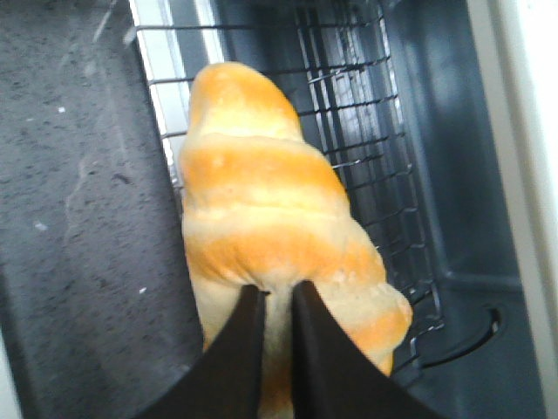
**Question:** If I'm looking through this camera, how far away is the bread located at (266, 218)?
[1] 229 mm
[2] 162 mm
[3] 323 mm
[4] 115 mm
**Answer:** 4

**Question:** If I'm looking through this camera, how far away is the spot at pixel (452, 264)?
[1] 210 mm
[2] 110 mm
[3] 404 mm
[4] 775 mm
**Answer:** 3

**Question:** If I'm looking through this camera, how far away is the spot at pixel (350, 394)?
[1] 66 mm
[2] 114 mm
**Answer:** 1

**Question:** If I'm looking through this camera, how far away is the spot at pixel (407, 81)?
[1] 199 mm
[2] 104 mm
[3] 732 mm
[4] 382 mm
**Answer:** 4

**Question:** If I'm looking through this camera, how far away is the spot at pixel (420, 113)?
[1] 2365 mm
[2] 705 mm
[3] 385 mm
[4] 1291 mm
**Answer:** 3

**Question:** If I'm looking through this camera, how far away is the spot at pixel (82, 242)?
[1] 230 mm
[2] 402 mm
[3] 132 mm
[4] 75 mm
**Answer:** 1

